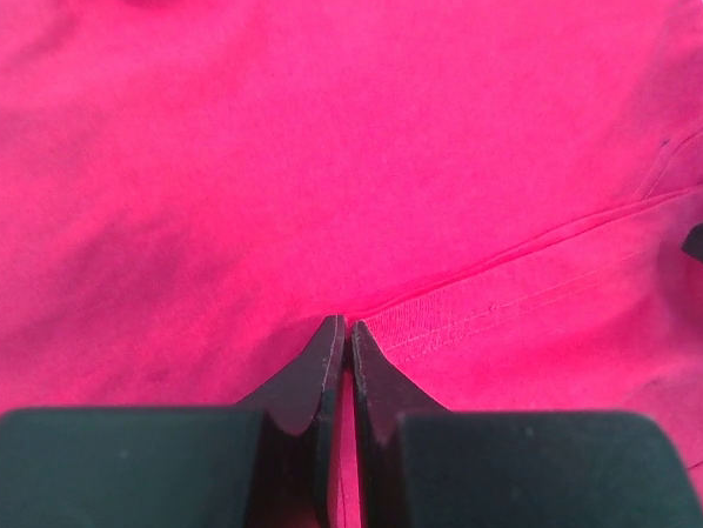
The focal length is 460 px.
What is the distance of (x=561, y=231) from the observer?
0.606 ft

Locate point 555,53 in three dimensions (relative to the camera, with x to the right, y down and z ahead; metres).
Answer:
(0.079, -0.081, 0.179)

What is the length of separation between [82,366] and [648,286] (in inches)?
8.57

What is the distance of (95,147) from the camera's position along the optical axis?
13.3cm

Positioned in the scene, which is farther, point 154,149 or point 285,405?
point 154,149

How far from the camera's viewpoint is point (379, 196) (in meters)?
0.161

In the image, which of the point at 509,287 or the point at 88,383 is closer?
the point at 88,383

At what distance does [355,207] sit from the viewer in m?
0.159

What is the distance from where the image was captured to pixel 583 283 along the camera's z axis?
18.7 centimetres

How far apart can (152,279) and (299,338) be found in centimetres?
5.0

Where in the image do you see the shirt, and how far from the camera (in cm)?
(335,165), 15.5 cm

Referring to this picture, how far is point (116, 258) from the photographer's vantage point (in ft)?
0.449

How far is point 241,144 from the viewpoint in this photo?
0.146 m

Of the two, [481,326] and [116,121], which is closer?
[116,121]

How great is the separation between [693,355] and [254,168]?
8.02 inches

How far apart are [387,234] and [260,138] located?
5.3 cm

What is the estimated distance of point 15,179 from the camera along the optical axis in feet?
0.420

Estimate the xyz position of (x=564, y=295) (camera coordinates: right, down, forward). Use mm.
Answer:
(86, 13, 185)
